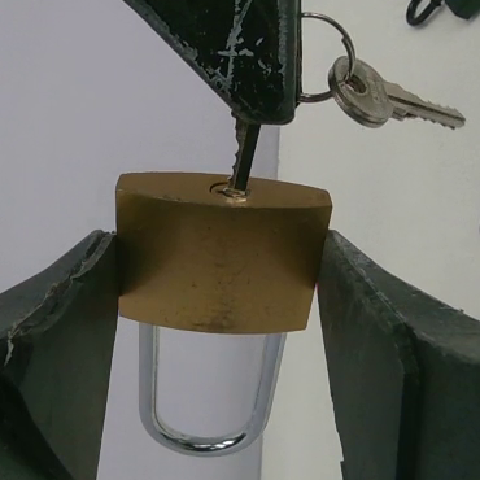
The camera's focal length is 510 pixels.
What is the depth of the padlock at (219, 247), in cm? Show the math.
Actual size ≈ 4.2 cm
Edges: (212, 331), (225, 177)
Size in pixels = √((225 − 212)² + (331 − 177)²) = 155 px
Depth = focal length × actual size / size in pixels = 510 × 4.2 / 155 = 13.8 cm
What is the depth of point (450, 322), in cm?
8.1
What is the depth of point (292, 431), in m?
0.62
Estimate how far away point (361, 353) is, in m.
0.10
